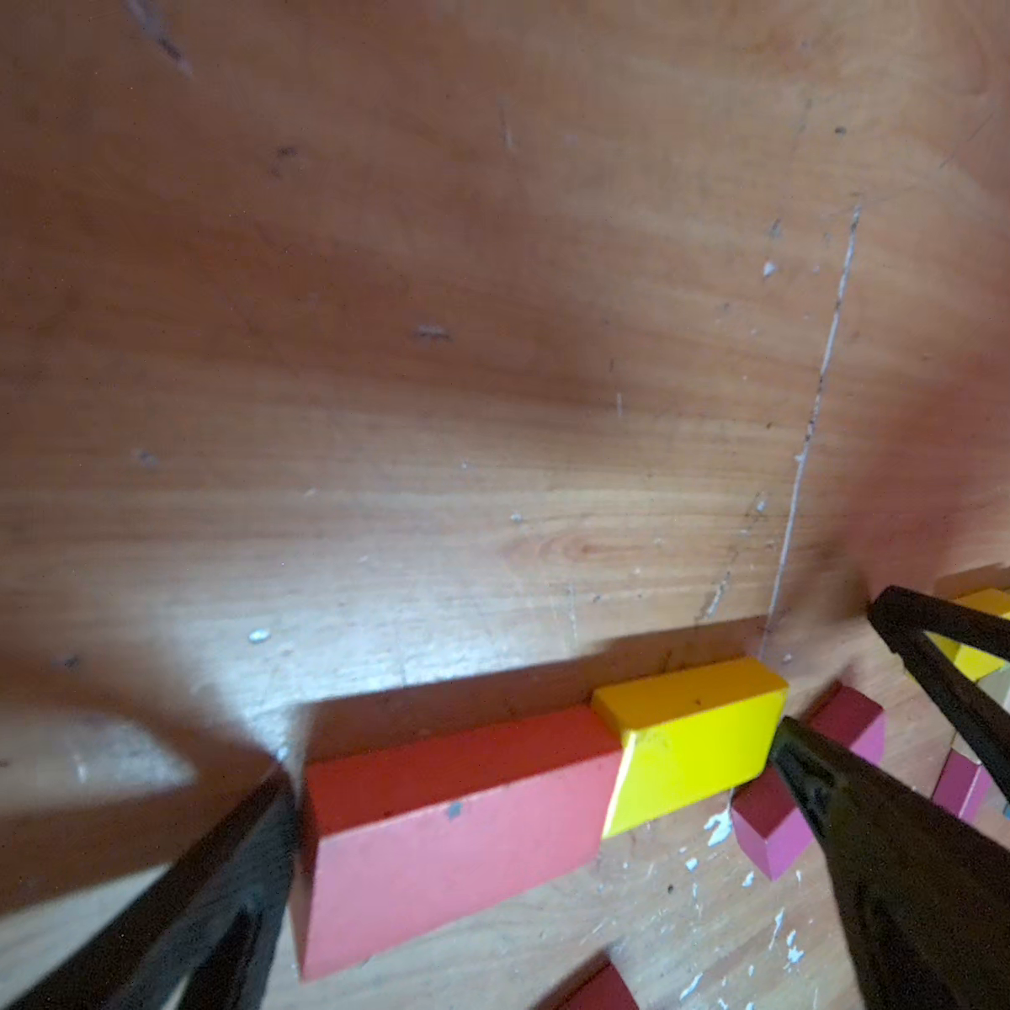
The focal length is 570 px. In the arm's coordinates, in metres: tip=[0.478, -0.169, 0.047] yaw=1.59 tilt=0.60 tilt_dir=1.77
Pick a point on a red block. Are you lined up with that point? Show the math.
Red block: pixel (450, 821)
Where the gripper would land, going straight down: (517, 752)
Error right in the image ≈ -0.015 m
Error up in the image ≈ -0.003 m
Image right, in the arm's axes = (cos(yaw), sin(yaw)) = (cos(1.59), sin(1.59)) = (-0.019, 1.000)
Image up, in the arm's axes = (-sin(yaw), cos(yaw)) = (-1.000, -0.019)
Move = error right × image right + error up × image up = -0.015 × (-0.019, 1.000) + (-0.003) × (-1.000, -0.019) = (0.003, -0.015) m
Goal = tip + move = (0.478, -0.169) + (0.003, -0.015) = (0.481, -0.184) m
Length of the move = √(0.003² + (-0.015)²) = 0.015 m
Lined up (within 0.02 m)? 0.015 < 0.02, so yes
